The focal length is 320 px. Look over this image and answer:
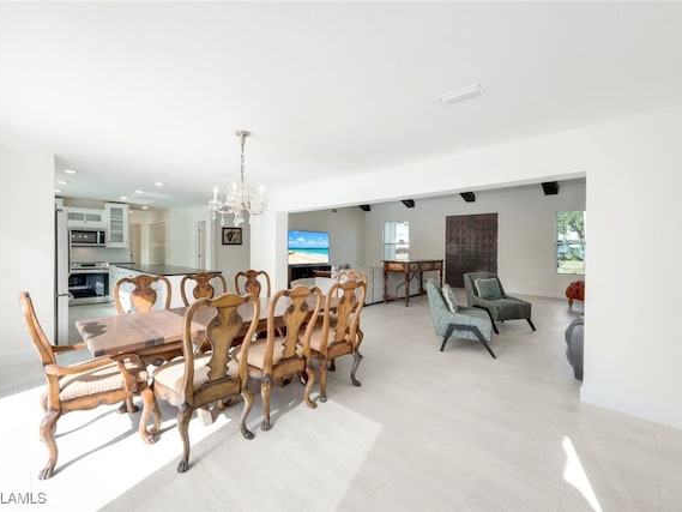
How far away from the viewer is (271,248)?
596 centimetres

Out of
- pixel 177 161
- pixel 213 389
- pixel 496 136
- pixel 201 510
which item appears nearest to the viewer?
pixel 201 510

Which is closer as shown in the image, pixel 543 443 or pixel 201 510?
pixel 201 510

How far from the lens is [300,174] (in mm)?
4550

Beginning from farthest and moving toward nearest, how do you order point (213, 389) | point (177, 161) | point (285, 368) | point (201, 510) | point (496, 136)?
point (177, 161) > point (496, 136) > point (285, 368) > point (213, 389) > point (201, 510)

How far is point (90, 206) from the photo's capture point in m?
7.56

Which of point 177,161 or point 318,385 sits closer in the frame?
point 318,385

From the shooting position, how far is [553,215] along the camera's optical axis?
780 cm

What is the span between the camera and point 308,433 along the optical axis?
7.17 feet

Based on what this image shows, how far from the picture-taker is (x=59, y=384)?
1.88m

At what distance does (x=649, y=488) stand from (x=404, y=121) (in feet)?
9.03

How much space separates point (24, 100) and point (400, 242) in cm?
939

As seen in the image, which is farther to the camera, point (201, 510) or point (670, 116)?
point (670, 116)

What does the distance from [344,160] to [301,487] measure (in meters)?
3.17

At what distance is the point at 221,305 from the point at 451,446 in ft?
5.55

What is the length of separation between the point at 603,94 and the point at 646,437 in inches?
91.8

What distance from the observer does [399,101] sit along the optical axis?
223cm

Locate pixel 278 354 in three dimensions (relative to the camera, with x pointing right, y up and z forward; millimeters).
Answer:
(-475, -752, 2454)

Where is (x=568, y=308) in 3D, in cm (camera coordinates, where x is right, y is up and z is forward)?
(464, -107, 643)

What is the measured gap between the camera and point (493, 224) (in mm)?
8701

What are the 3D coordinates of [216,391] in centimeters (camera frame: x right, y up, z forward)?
(-77, -84, 199)

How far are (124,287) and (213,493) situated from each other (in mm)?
4813

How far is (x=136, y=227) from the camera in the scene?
9.79 metres
